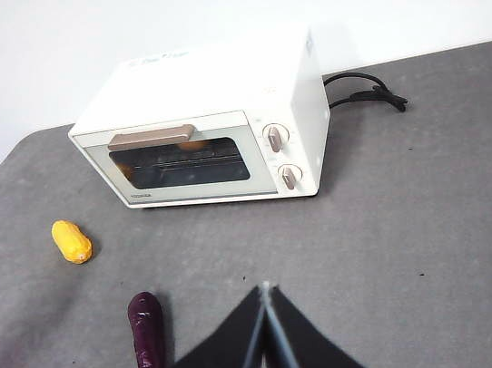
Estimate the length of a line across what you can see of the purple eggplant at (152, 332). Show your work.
True size: about 4.1 cm
Edge pixels: (133, 335), (163, 331)
Size in the image = sqrt((163 - 133)^2 + (335 - 331)^2) = 30 px
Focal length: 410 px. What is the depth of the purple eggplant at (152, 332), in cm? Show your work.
Distance from the camera = focal length * true size / size in the image = 410 * 4.1 / 30 = 56.0 cm
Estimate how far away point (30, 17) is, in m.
0.854
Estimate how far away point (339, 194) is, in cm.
65.7
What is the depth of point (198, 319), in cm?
58.5
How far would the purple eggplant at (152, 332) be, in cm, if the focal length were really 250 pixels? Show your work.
Distance from the camera = focal length * true size / size in the image = 250 * 4.1 / 30 = 34.2 cm
